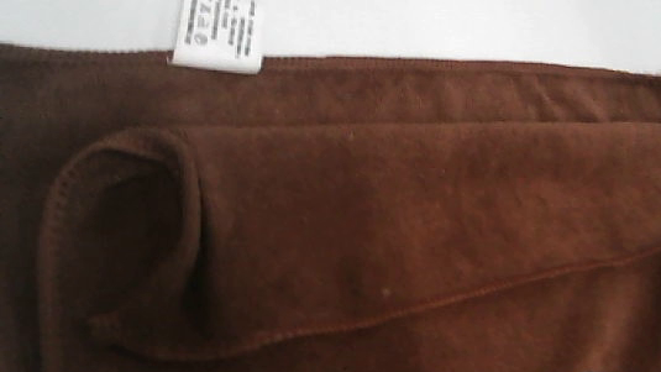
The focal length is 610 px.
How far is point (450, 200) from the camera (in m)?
0.228
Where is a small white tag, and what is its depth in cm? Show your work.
Pixel: (216, 27)
Edges: (178, 25), (259, 33)
Apparent size = √((259 − 178)² + (33 − 25)²) = 81 px
Physical size ≈ 2.4 cm
Distance from the camera = focal length × physical size ÷ apparent size = 610 × 2.4 ÷ 81 = 18.1 cm
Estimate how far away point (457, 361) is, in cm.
22.5
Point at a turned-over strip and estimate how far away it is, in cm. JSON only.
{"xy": [420, 237], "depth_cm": 22.1}
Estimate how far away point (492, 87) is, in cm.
25.3
